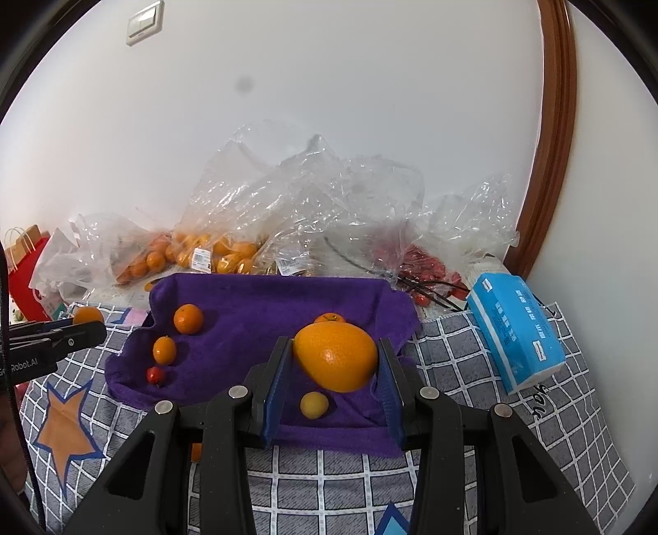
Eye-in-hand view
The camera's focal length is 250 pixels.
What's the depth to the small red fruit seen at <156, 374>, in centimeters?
Estimated at 22.5 centimeters.
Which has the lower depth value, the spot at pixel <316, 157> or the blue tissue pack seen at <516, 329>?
The blue tissue pack seen at <516, 329> is closest.
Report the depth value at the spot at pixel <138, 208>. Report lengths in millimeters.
The spot at pixel <138, 208> sits about 423 millimeters away.
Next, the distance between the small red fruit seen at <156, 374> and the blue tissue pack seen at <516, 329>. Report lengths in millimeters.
Roughly 417 millimeters.
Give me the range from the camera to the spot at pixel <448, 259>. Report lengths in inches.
It's about 15.3 inches away.
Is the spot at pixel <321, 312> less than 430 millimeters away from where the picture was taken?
Yep.
